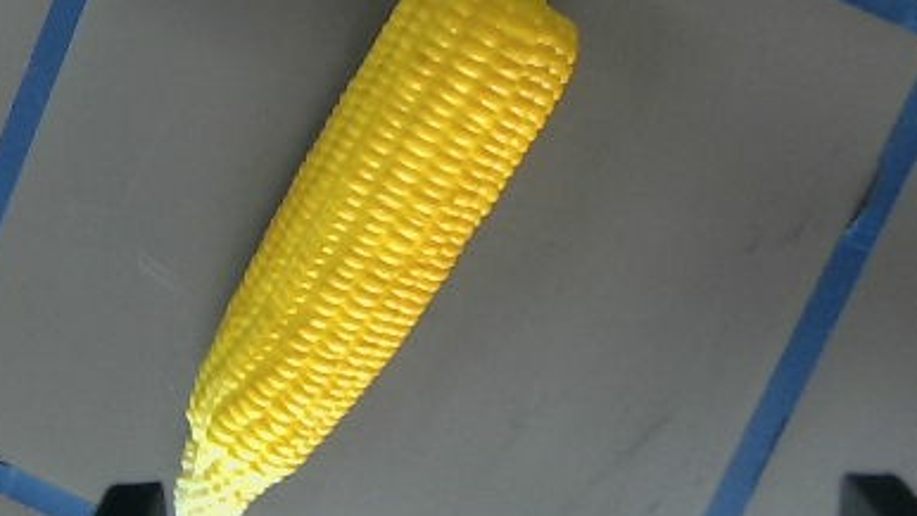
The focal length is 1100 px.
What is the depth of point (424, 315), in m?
0.328
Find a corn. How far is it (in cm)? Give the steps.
Location: (457, 86)
Opposite edges: (278, 208), (425, 300)
Size in pixels = √((425 - 278)² + (300 - 208)²) = 173 px
Physical size ≈ 4.6 cm
Depth = focal length · physical size / size in pixels = 1100 · 4.6 / 173 = 29.2 cm
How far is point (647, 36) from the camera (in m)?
0.315
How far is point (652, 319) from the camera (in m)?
0.322
